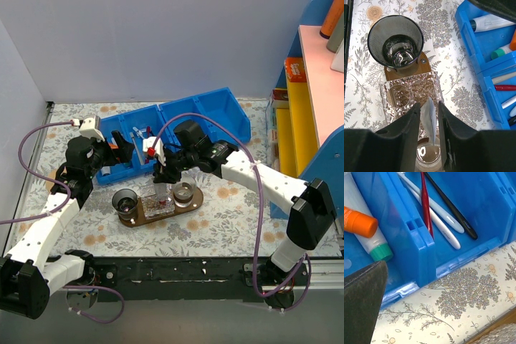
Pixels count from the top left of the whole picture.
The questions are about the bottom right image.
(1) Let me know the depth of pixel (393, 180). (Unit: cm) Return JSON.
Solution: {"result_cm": 27.3}
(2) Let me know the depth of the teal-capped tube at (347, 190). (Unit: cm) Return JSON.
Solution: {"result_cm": 35.2}
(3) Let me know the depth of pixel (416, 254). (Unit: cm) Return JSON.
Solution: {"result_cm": 26.7}
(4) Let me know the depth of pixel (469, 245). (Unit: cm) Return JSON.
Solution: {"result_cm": 40.3}
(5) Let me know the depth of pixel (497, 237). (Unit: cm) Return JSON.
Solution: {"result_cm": 36.1}
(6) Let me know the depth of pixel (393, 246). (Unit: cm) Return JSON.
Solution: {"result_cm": 32.6}
